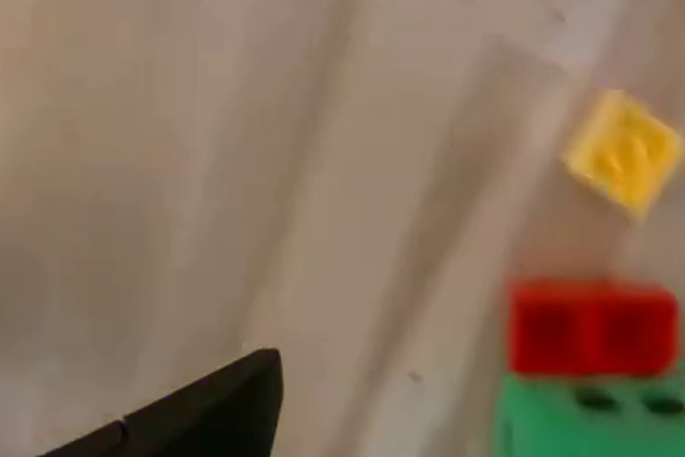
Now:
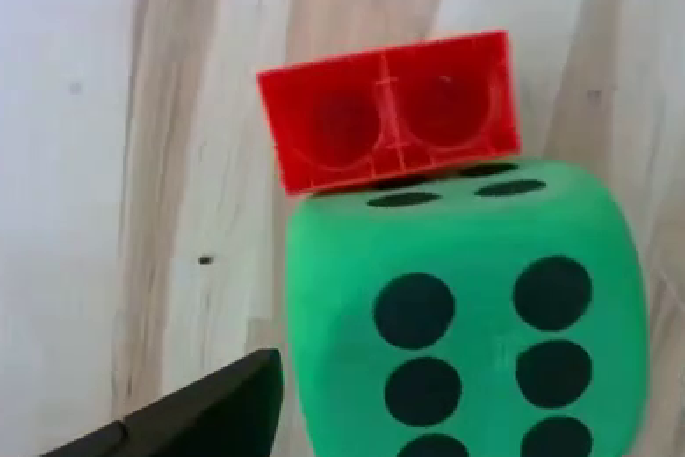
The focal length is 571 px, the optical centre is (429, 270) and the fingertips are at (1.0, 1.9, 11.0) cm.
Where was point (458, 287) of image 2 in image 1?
out of view
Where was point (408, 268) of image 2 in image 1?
out of view
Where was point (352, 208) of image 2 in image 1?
[562, 399]
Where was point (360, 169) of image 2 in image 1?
[564, 367]
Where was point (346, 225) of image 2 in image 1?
[560, 414]
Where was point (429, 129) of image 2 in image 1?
[612, 350]
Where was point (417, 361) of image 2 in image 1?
out of view
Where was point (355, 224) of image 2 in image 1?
[566, 414]
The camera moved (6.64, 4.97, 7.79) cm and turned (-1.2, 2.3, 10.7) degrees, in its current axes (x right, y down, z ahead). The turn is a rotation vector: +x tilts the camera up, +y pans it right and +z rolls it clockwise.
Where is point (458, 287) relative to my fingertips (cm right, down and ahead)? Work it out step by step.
Same point in image 1: out of view, so can't triangulate
Depth by eye: about 10.5 cm
Right of the camera = (x - centre x) * depth / focal length = (458 - 429) * 10.5 / 571 = 0.5 cm
Down from the camera = (y - centre y) * depth / focal length = (287 - 270) * 10.5 / 571 = 0.3 cm
Offset = (right, down, depth) - fingertips = (0.5, 0.3, 10.5) - (1.0, 1.9, 11.0) = (-0.5, -1.6, -0.5) cm
Would closing now pinch that exact spot? maybe
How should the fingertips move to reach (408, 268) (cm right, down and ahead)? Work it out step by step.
Same point in image 1: out of view, so can't triangulate
Depth by eye: about 10.4 cm
Right of the camera = (x - centre x) * depth / focal length = (408 - 429) * 10.4 / 571 = -0.4 cm
Down from the camera = (y - centre y) * depth / focal length = (268 - 270) * 10.4 / 571 = 0.0 cm
Offset = (right, down, depth) - fingertips = (-0.4, 0.0, 10.4) - (1.0, 1.9, 11.0) = (-1.4, -1.9, -0.6) cm
Would closing now pinch that exact spot? no
